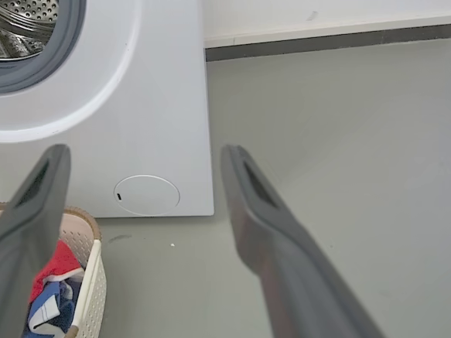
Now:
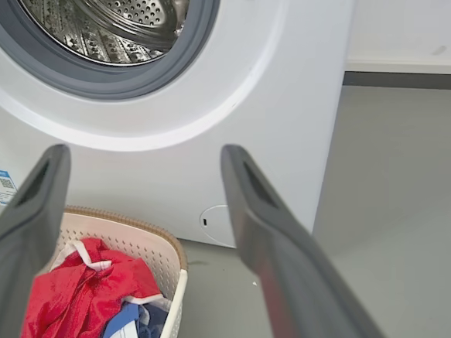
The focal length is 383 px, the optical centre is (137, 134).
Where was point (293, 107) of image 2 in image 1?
[168, 74]
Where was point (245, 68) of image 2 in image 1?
[121, 44]
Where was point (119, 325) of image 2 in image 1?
[41, 302]
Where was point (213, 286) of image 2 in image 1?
[136, 256]
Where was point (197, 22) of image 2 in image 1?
[69, 6]
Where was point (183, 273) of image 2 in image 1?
[96, 242]
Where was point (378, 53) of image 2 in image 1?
[263, 26]
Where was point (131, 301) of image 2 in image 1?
[52, 279]
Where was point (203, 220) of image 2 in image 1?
[117, 195]
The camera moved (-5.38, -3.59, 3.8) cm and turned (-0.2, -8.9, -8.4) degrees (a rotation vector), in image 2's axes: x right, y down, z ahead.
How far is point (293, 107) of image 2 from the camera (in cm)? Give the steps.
In image 1: (168, 74)
Lens distortion: small
Corrected for the turn = (168, 74) rotated by (0.2, 8.9, 8.4) degrees = (238, 81)
Shift in x = 238 − 293 = -55 px
Pixels from centre = 238 − 137 = 101 px
Depth = (focal length × move right − pixels from centre × move ahead) ÷ shift = (383 × (-5.38) − 101 × 3.8) ÷ (-55) = (-2060.54 − 383.8) ÷ (-55) = -2444.34 ÷ (-55) = 44.4 cm
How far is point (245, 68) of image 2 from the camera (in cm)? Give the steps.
In image 1: (121, 44)
Lens distortion: small
Corrected for the turn = (121, 44) rotated by (0.2, 8.9, 8.4) degrees = (194, 45)
Shift in x = 194 − 245 = -51 px
Pixels from centre = 194 − 137 = 57 px
Depth = (focal length × move right − pixels from centre × move ahead) ÷ shift = (383 × (-5.38) − 57 × 3.8) ÷ (-51) = (-2060.54 − 216.6) ÷ (-51) = -2277.14 ÷ (-51) = 44.6 cm
